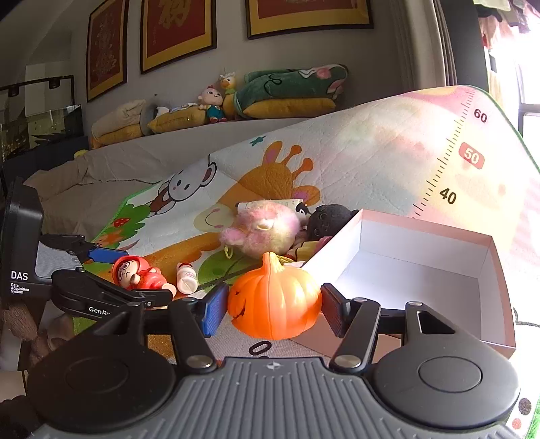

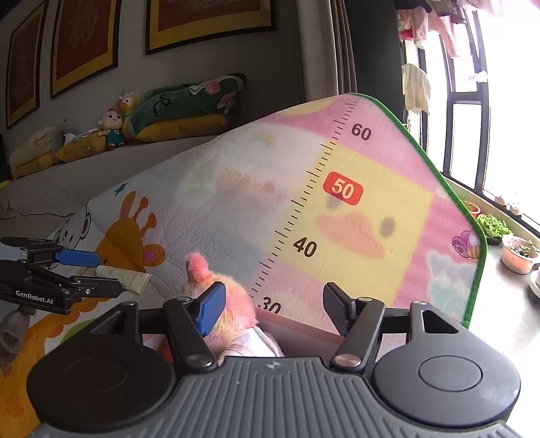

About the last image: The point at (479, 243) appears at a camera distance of 28 centimeters.
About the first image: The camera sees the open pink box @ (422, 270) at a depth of 30 centimeters.
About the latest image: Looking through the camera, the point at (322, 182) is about 36 centimeters away.
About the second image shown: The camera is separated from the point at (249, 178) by 38 centimeters.
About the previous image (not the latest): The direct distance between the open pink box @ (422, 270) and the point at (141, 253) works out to 45 centimeters.
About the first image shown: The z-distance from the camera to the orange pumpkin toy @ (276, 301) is 11 centimeters.
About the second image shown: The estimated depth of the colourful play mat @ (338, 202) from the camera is 35 centimeters.
